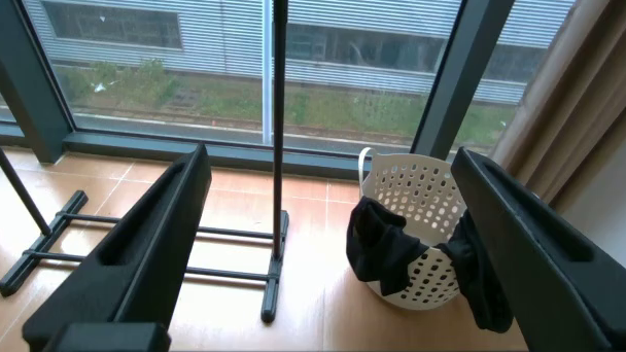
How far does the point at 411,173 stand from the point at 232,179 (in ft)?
2.249

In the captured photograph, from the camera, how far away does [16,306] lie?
2.960 ft

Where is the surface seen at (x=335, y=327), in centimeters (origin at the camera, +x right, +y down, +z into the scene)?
(5.9, 40.7, 89.1)

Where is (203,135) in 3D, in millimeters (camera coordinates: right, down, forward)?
(-488, -181, 1477)

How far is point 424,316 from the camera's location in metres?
0.964

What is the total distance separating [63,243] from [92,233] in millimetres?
84

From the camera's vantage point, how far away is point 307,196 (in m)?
1.283

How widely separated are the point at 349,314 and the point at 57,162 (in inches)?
51.94

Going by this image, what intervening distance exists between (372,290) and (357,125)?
0.660 meters

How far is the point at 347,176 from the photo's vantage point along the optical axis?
141.6 centimetres

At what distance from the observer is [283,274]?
1015mm

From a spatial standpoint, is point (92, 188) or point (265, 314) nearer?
point (265, 314)

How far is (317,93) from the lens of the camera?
1281 millimetres

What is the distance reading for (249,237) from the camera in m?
1.097

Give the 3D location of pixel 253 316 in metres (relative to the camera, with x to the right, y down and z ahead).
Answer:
(-0.161, 0.381, 0.899)

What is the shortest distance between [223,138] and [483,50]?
3.439 feet

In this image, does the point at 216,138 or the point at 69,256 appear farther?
the point at 216,138

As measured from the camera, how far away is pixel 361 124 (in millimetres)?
1362

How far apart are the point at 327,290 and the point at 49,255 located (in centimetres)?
84.8

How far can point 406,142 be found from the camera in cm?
142.0

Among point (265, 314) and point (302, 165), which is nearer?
point (265, 314)
